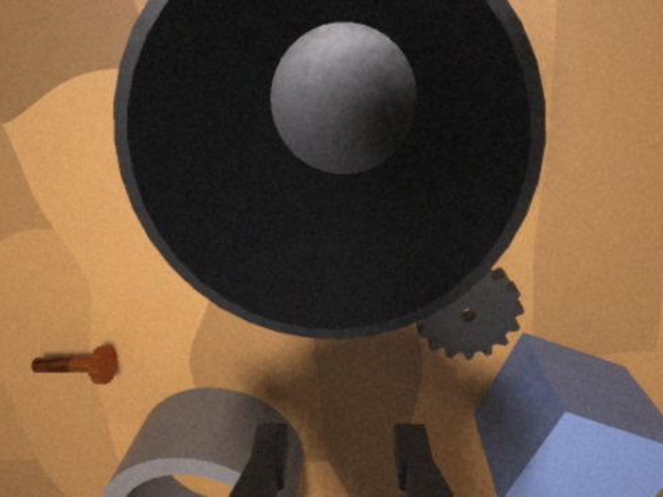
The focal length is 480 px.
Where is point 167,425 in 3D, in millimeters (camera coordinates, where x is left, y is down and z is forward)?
(81, 88, 239)

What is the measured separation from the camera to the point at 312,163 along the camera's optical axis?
8.03 inches

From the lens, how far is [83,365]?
24.4 centimetres

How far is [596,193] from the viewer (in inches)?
8.10

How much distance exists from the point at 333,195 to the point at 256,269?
2.48 inches

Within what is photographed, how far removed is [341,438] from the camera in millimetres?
269

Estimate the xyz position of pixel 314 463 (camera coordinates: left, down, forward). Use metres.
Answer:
(0.010, 0.123, 0.278)

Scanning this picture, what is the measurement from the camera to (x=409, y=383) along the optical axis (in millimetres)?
251

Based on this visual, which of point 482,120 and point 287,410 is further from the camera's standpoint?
point 287,410

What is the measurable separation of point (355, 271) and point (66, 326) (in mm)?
185

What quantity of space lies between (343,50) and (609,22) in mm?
99

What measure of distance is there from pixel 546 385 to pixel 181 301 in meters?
0.171

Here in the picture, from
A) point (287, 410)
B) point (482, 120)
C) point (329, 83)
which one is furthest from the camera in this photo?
point (287, 410)

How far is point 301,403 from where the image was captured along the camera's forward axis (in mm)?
261

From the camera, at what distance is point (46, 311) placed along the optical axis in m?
0.248

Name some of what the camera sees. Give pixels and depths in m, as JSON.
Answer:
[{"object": "cup", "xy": [330, 152], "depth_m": 0.202}, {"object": "gear", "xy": [477, 320], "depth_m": 0.223}, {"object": "bolt", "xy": [95, 365], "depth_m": 0.238}, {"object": "block", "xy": [573, 427], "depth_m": 0.188}]

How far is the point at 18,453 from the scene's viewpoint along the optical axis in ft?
0.955
